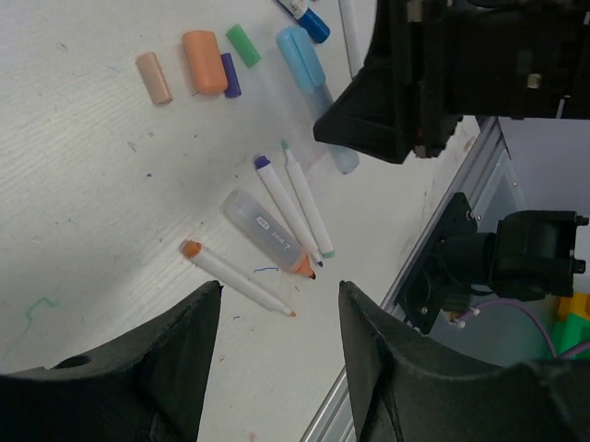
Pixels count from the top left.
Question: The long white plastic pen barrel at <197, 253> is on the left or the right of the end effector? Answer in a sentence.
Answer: Compared with the jaws, the long white plastic pen barrel at <197, 253> is off to the left.

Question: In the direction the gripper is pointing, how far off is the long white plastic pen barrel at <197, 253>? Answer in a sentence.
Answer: Along the tool axis, the long white plastic pen barrel at <197, 253> sits beyond the tool tip by 2.7 inches.

